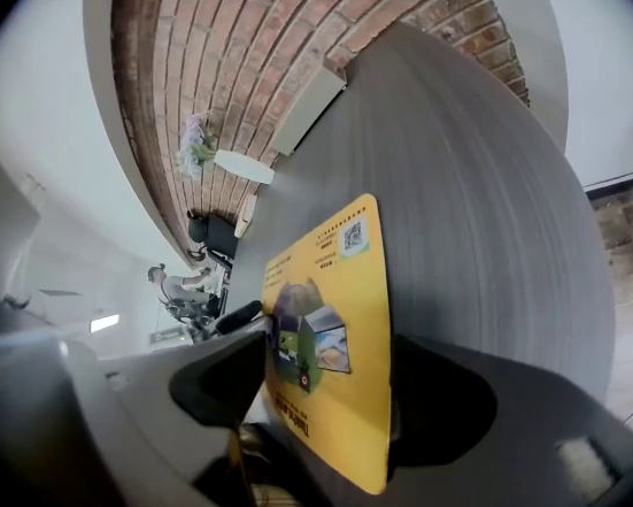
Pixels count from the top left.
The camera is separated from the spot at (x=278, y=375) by 8.5 inches.
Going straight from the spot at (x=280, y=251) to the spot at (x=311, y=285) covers 5.5 inches.
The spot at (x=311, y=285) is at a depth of 7.6 inches.
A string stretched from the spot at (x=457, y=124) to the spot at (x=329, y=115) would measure 11.7 inches.
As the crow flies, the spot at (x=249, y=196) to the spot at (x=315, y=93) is 24.4 inches.
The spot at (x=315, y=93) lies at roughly 11.0 inches from the camera.
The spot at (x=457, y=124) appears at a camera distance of 3.3 inches.
